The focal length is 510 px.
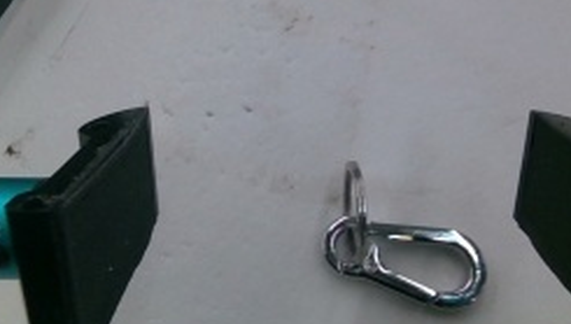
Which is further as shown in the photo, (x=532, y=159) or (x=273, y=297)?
(x=273, y=297)

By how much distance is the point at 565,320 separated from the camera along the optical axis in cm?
14.9

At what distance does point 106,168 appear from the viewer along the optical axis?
7.8cm

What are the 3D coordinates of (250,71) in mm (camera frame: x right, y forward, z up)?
(-13, 191, 35)

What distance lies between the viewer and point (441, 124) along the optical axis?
176 millimetres

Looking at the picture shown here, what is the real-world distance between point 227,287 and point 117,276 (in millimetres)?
78

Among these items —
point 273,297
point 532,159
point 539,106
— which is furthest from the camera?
point 539,106

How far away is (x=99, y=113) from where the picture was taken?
0.187 meters

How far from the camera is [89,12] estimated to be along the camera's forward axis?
8.26 inches

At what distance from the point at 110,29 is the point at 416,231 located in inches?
5.68

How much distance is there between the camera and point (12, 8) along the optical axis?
0.704 ft

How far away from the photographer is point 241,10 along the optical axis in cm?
20.4

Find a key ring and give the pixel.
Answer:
(404, 252)

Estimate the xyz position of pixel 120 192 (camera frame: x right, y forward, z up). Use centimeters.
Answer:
(-2.7, 8.3, -0.5)

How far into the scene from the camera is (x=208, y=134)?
0.180 m

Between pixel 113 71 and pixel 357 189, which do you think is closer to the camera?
pixel 357 189

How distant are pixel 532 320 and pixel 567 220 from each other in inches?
2.93
